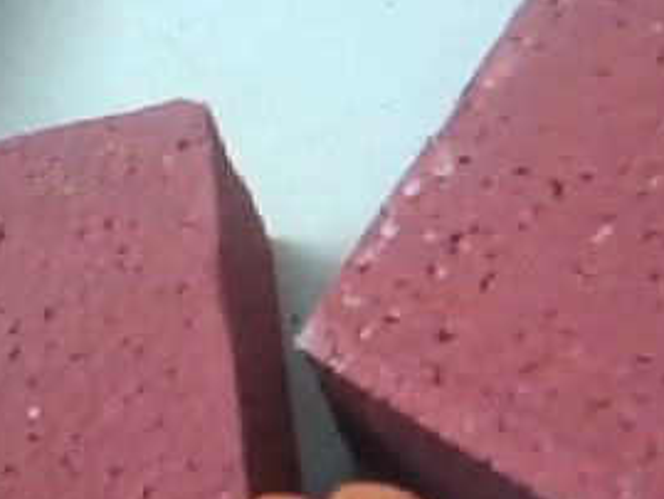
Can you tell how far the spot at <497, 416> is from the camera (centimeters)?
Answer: It's about 15.8 cm away.
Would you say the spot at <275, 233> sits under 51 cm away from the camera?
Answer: yes
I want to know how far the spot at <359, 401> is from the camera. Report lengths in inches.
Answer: Its depth is about 6.7 in.
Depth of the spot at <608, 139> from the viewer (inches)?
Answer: It's roughly 6.8 in from the lens.
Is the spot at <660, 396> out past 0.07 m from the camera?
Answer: yes
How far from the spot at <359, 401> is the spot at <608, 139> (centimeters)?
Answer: That's roughly 5.1 cm.
